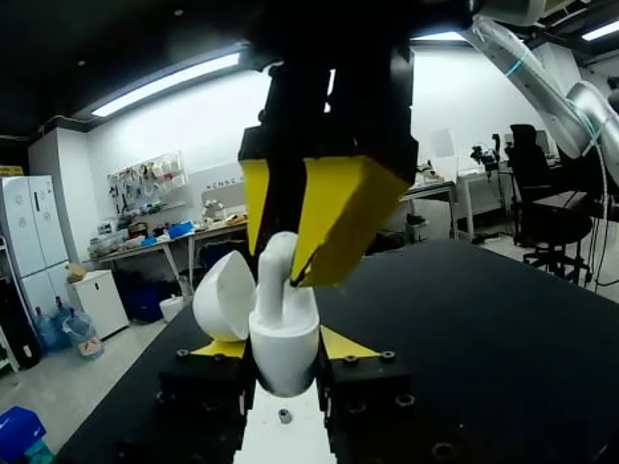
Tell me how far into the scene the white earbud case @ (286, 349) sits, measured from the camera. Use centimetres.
8.2
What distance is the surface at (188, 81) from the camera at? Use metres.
2.898
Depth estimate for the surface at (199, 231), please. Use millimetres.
2636
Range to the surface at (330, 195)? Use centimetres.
6.7
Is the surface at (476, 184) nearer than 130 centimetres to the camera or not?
no
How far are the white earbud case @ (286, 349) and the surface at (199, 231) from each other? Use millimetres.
2775
